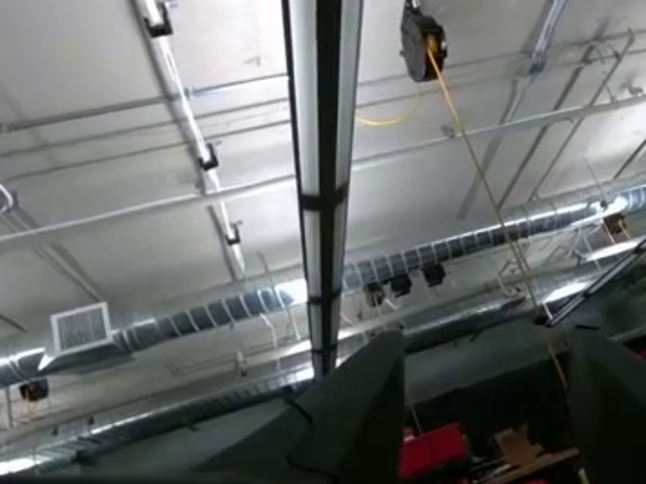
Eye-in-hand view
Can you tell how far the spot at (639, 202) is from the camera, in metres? 4.21 metres.
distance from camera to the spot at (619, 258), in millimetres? 4725 millimetres.
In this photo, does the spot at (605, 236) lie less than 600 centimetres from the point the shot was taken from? Yes.
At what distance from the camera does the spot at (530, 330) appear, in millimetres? 4815 millimetres.
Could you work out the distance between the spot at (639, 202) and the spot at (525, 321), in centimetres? 139 centimetres.
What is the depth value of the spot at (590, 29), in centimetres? 281 centimetres.
